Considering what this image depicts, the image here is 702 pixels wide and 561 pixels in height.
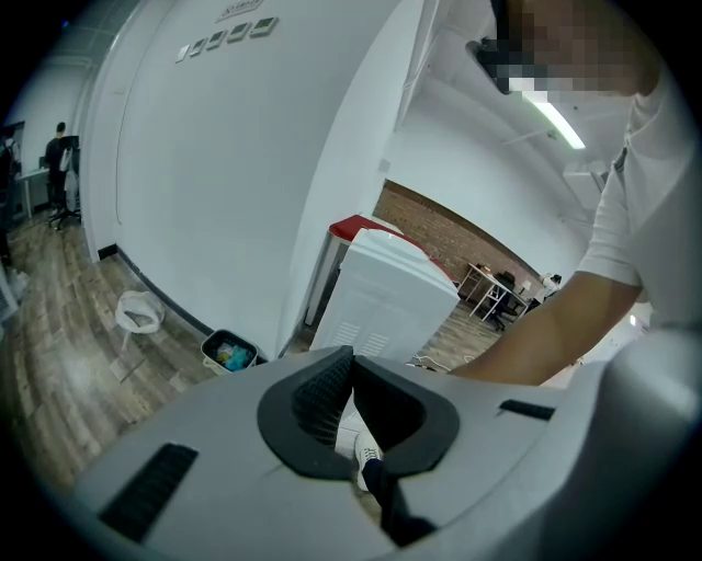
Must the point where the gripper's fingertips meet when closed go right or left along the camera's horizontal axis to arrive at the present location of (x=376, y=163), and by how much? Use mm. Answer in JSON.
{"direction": "right", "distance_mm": 289}

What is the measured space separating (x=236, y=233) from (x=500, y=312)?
163.50 inches

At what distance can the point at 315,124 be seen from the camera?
32.9 cm

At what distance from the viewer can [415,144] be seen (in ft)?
6.793

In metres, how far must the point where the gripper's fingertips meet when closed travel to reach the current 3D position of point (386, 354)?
0.367

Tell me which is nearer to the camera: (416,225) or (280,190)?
(280,190)

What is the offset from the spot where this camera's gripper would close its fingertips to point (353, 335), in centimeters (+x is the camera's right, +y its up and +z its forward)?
(-0.2, -10.2, 30.2)

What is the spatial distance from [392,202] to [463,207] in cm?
121.5

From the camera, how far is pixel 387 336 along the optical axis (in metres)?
0.400

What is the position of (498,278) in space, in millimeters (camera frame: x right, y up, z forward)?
(2865, -63, 2613)

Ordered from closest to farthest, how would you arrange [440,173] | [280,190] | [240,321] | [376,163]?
1. [280,190]
2. [240,321]
3. [376,163]
4. [440,173]

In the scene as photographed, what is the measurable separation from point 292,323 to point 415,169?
271.4cm

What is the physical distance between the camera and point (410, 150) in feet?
6.964

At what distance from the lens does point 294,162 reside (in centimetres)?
37.5

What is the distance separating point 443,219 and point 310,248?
2698mm

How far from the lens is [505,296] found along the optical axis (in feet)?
7.869

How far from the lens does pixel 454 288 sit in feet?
1.162

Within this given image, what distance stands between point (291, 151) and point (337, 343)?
53.1 centimetres

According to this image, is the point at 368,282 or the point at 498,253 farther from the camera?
the point at 498,253

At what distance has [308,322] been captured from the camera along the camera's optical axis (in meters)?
1.190

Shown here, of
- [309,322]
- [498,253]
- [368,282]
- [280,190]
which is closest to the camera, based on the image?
[368,282]

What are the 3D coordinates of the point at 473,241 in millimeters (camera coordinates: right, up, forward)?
(2194, 615, 2569)

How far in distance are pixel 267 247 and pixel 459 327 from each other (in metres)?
2.470

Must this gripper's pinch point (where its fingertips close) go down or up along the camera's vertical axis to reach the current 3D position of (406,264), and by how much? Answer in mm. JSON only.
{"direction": "up", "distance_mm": 77}

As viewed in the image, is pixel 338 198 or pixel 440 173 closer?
pixel 338 198

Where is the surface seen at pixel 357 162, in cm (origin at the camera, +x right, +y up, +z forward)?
(2.9, 59.7, 77.6)

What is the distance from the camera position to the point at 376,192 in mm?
2430
